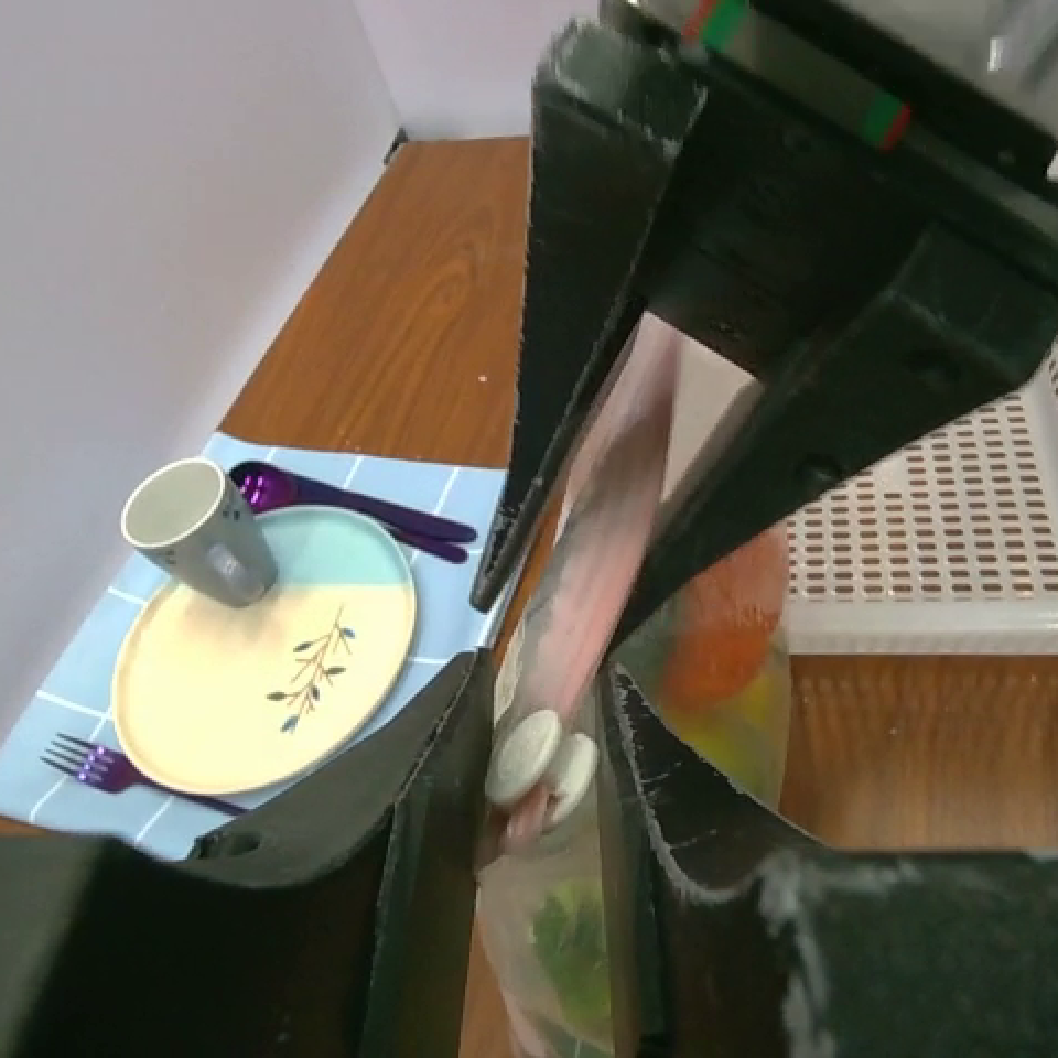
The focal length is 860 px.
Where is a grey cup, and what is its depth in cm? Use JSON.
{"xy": [186, 519], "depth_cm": 53.6}
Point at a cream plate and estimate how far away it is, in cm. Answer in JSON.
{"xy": [230, 695], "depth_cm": 53.7}
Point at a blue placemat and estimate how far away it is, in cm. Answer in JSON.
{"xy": [18, 787], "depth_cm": 53.6}
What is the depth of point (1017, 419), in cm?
53.6
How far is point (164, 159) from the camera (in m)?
0.656
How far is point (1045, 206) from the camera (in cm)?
11.0
